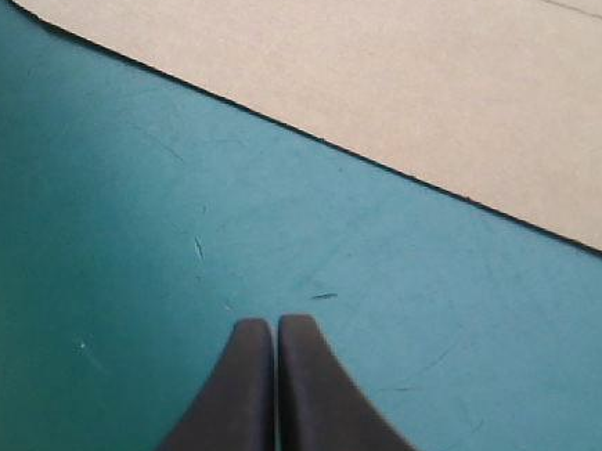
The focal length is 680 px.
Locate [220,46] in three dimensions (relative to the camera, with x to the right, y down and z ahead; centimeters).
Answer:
(-3.7, -8.2, 30.7)

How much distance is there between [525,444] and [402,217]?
9.1 centimetres

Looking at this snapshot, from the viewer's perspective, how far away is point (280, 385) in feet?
0.33

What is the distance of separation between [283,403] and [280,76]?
0.22m

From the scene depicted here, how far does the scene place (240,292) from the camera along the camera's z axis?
0.27m

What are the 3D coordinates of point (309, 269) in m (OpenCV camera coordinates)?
(0.003, 0.017, 0.267)

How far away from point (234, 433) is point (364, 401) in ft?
0.06

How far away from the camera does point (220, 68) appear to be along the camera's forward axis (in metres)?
0.30

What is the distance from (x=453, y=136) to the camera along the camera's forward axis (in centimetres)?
28.5

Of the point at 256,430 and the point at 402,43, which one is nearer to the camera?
the point at 256,430

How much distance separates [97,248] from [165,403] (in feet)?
0.22

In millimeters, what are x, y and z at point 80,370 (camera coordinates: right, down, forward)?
(-82, 54, 256)

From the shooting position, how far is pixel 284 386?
0.320ft

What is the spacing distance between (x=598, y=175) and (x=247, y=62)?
15.3cm

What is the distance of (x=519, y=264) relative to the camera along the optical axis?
265 mm

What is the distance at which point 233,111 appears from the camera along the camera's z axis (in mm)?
296

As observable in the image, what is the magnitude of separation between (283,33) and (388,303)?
133mm

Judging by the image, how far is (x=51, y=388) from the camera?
9.98 inches

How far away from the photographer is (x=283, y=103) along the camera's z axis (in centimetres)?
29.5

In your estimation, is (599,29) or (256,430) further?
(599,29)
